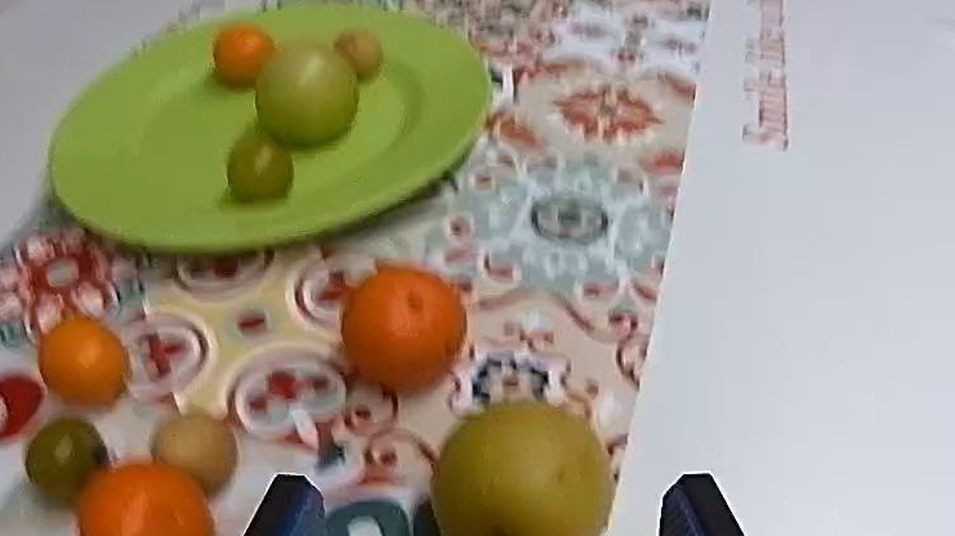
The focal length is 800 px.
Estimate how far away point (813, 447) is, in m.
0.244
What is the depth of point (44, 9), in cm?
52.8
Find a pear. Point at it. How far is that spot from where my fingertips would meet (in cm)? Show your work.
Where the fingertips would meet: pixel (499, 498), depth: about 12.9 cm
Pear: pixel (523, 486), depth: about 18.7 cm
Ahead = object depth - fingertip depth = 18.7 - 12.9 = 5.8 cm
Right of the fingertips: about 0.6 cm
Down from the fingertips: about 1.3 cm
Total distance = sqrt(ahead^2 + right^2 + down^2) = sqrt(5.8^2 + 0.6^2 + 1.3^2) = 6.0 cm
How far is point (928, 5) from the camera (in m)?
0.531
